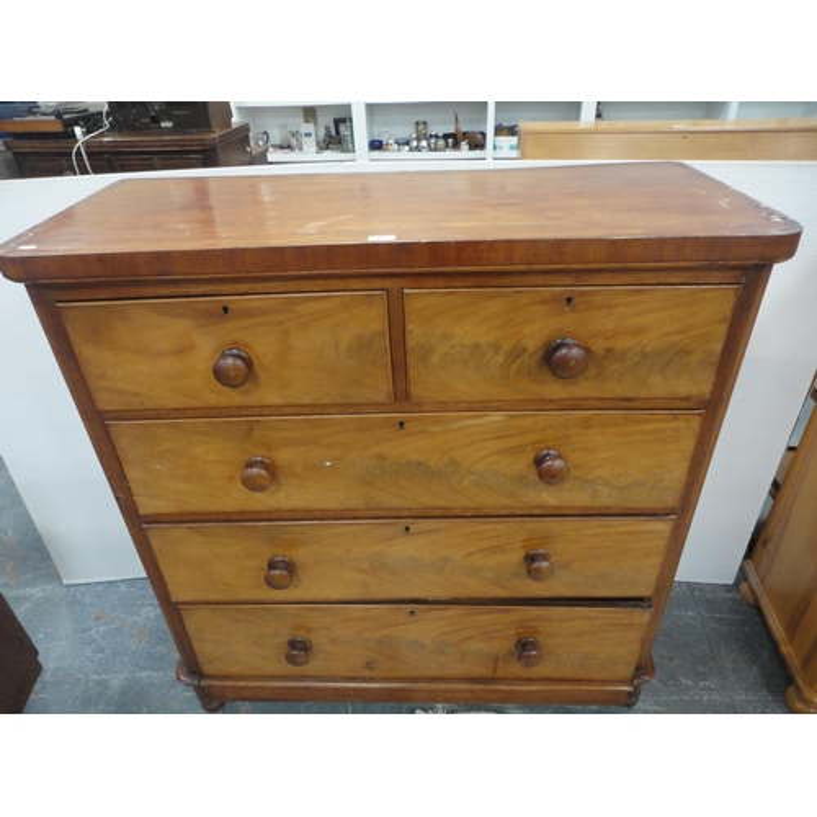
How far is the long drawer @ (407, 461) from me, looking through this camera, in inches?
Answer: 52.3 inches
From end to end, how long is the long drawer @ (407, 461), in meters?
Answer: 0.960 meters
